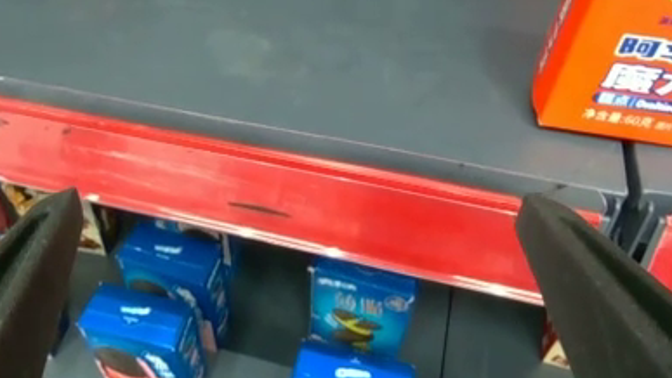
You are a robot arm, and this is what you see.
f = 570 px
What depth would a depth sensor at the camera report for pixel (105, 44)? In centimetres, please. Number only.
27.7
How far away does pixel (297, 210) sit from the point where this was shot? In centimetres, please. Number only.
23.7
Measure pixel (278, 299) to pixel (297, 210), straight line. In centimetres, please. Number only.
45.1
